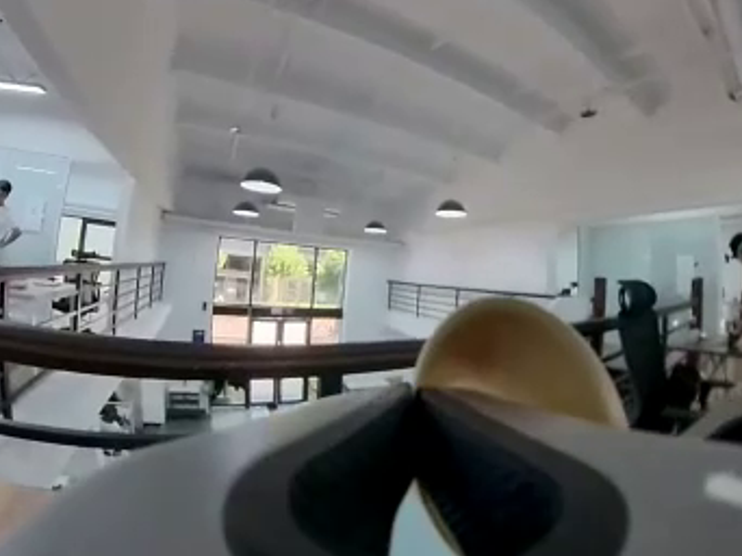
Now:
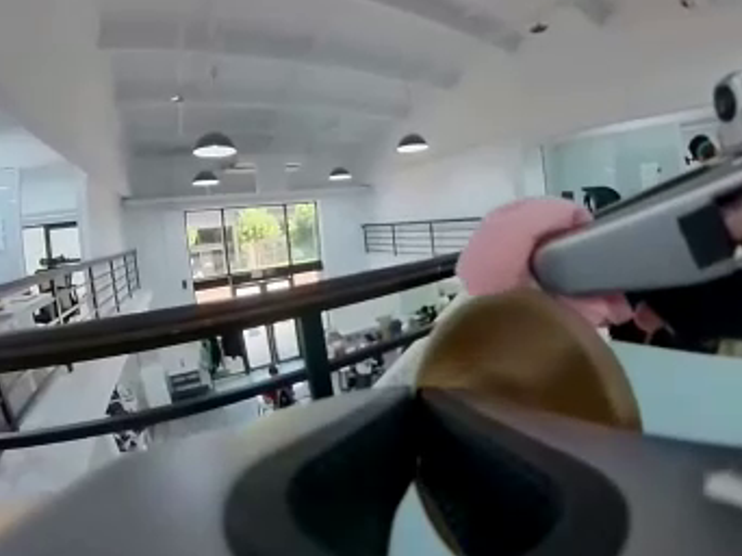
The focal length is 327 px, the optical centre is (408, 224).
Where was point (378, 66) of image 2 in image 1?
[429, 130]
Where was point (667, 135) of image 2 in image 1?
[706, 228]
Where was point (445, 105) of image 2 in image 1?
[488, 176]
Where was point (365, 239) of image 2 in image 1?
[389, 296]
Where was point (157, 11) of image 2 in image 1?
[231, 46]
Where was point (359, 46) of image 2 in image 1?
[413, 110]
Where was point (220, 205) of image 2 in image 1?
[255, 236]
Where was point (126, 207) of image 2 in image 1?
[165, 220]
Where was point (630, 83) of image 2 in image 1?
[673, 174]
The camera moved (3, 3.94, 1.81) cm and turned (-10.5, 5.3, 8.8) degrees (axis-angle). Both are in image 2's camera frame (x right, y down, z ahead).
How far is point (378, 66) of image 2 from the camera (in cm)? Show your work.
Same point in image 1: (429, 130)
Lens distortion: too large to triangulate
Depth by eye ≈ 526.1 cm
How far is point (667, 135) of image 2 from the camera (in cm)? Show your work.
Same point in image 1: (706, 228)
Lens distortion: too large to triangulate
Depth by eye ≈ 499.9 cm
